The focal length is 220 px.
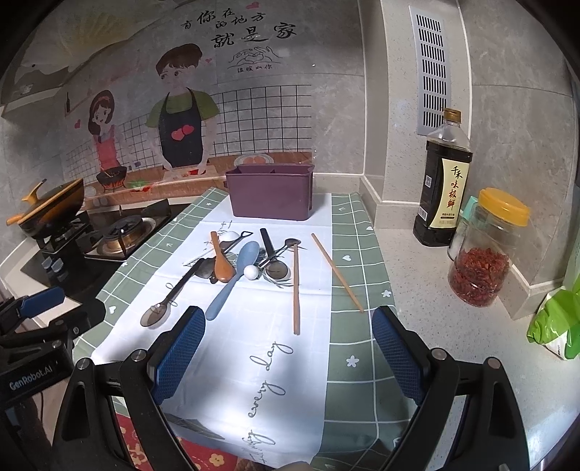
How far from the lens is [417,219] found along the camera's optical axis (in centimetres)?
40.4

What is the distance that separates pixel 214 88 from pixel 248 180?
33.0cm

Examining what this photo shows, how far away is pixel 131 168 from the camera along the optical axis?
64.1 cm

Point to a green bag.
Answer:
[558, 322]

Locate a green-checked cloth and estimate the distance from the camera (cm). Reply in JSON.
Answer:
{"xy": [359, 261], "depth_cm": 35.0}

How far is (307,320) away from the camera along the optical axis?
0.263 m

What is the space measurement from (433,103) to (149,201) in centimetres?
87.9

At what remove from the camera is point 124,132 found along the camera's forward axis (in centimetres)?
56.1

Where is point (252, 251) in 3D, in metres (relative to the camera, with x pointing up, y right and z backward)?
(-0.009, -0.059, -0.360)

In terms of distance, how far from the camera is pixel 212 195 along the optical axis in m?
0.610

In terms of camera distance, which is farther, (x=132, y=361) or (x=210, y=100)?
(x=210, y=100)

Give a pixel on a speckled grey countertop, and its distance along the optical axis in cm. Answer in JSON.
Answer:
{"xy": [428, 290], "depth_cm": 28.8}

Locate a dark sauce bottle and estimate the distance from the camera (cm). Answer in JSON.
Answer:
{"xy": [442, 188], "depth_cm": 31.4}

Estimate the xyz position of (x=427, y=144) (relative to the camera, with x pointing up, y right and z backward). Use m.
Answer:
(0.185, 0.250, -0.317)

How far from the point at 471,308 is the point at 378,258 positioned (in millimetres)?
178

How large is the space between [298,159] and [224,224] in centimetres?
27.7

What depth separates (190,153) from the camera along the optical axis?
23.82 inches

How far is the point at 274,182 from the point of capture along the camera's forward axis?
44.3cm

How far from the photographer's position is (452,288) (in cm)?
27.9

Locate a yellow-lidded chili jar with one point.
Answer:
(482, 250)

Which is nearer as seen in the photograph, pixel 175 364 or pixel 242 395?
pixel 175 364

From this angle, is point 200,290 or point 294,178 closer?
point 200,290
